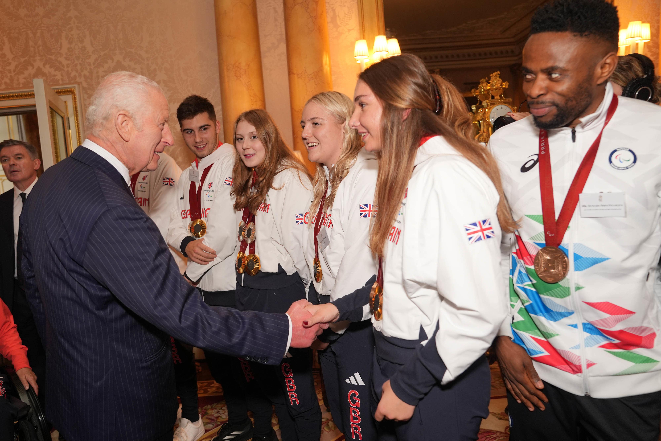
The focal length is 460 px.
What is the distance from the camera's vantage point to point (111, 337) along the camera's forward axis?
140cm

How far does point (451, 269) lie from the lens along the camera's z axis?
1.13 metres

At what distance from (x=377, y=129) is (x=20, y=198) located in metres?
3.09

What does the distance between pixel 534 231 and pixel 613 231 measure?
0.21m

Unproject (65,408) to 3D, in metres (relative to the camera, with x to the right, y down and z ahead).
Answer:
(-0.83, 0.59, 1.45)

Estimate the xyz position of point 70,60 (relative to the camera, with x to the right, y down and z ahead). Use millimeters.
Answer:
(-2785, -1709, 4934)

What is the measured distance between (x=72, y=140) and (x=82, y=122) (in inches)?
8.5

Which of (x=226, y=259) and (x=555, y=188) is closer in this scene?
(x=555, y=188)

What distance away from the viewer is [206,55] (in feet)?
16.0

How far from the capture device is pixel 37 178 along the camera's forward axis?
12.5 ft

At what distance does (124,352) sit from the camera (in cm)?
141

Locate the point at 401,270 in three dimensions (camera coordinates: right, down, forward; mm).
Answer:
(197, 137, 1271)

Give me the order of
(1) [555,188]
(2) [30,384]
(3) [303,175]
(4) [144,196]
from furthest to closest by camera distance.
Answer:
(4) [144,196], (3) [303,175], (2) [30,384], (1) [555,188]

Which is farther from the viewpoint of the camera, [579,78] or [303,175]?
[303,175]

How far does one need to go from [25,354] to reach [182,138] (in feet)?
10.3

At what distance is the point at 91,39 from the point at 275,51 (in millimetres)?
1989

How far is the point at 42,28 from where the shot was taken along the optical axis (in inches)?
194

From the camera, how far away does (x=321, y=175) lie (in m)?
2.35

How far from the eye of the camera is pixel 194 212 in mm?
3100

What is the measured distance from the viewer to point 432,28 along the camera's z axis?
477 centimetres

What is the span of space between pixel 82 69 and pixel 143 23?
820 millimetres

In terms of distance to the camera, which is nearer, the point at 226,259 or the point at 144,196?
the point at 226,259

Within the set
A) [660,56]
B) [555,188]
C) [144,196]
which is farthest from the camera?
[660,56]
